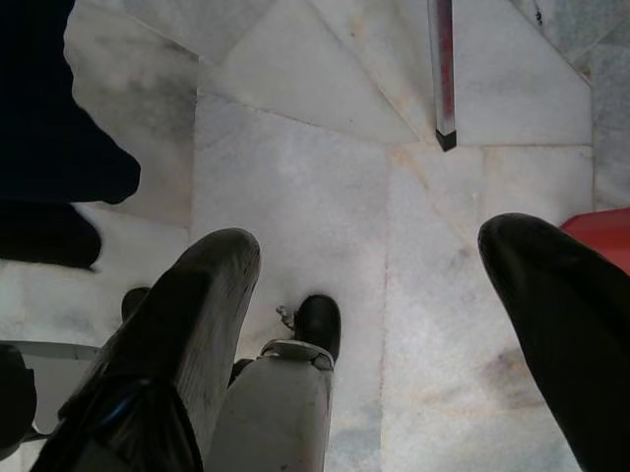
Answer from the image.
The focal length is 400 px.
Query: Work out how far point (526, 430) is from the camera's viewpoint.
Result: ~61.7 centimetres
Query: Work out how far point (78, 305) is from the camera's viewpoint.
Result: ~64.1 centimetres
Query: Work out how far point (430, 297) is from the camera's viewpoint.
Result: ~62.8 centimetres
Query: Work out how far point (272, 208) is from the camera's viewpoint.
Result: ~63.0 centimetres
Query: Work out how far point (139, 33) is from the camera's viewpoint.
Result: ~63.3 centimetres
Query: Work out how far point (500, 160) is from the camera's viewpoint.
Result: ~60.6 centimetres
